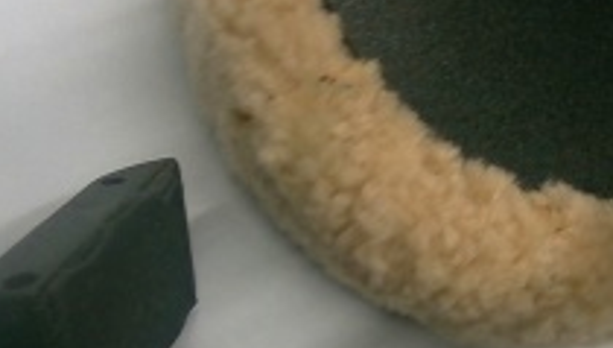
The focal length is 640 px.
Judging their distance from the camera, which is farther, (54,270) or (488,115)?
(488,115)

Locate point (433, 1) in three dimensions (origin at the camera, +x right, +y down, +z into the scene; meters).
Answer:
(0.021, -0.029, 0.106)

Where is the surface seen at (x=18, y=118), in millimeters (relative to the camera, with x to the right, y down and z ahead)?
(-46, -9, 112)

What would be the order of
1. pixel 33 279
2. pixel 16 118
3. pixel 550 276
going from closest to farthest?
pixel 33 279 < pixel 550 276 < pixel 16 118

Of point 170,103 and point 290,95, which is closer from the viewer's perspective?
point 290,95

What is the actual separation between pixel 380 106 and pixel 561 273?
0.04 m

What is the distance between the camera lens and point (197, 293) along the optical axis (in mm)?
104

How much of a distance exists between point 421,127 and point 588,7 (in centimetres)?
4.6

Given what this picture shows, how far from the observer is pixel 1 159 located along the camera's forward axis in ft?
0.36

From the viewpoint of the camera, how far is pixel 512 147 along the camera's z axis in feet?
0.32

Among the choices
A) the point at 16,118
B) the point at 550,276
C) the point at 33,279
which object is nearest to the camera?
the point at 33,279

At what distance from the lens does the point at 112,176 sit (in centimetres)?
9.1

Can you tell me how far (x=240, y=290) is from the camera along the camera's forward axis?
0.11 meters

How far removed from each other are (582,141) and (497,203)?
0.074 feet

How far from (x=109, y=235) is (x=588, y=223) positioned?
0.07 metres

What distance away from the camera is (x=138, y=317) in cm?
8.0

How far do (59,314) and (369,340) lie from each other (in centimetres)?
5.9

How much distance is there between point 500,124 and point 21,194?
0.253 ft

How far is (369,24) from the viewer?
3.97 inches

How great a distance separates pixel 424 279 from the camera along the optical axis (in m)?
0.09

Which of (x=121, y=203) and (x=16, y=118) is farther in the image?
(x=16, y=118)

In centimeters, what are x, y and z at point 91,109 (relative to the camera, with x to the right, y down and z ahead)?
(-3.6, -1.1, 11.6)

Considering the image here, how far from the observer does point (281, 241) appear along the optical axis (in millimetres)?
114
